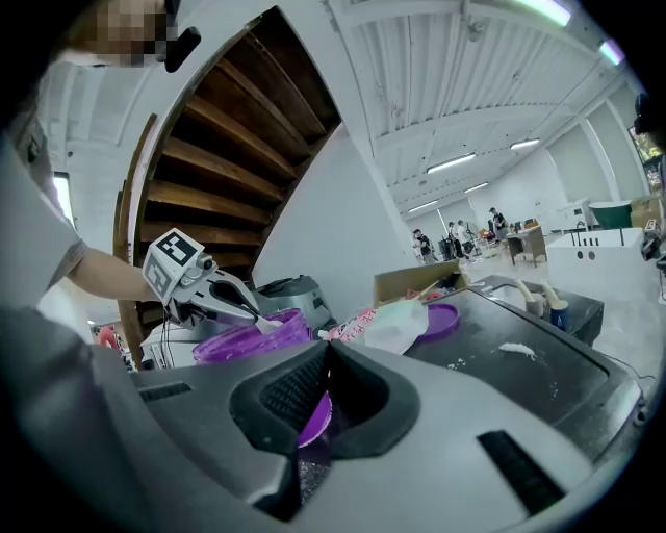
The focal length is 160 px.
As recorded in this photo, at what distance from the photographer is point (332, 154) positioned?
57.25 inches

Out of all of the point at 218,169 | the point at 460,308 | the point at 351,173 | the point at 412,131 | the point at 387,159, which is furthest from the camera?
the point at 387,159

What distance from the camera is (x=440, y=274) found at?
0.876 m

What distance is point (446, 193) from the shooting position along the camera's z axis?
144.74 inches

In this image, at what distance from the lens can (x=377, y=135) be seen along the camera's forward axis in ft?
6.106

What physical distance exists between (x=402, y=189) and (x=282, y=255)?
139.19 inches

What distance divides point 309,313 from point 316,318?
9.1cm

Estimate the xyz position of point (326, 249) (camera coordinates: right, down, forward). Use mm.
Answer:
(-65, -139, 1529)

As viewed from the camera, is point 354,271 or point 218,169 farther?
point 354,271

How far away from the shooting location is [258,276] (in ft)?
5.861

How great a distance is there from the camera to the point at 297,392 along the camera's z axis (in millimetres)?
68

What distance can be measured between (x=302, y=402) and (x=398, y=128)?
2.824 meters

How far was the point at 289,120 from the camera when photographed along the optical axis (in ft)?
3.571

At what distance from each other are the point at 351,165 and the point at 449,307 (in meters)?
1.546

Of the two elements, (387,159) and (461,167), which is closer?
(387,159)

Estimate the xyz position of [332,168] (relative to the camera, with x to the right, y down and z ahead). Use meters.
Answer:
(-0.004, -0.979, 1.466)

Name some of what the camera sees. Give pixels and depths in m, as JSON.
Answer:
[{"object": "white scoop", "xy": [267, 325], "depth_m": 0.237}]

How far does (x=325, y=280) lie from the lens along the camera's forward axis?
1548 millimetres
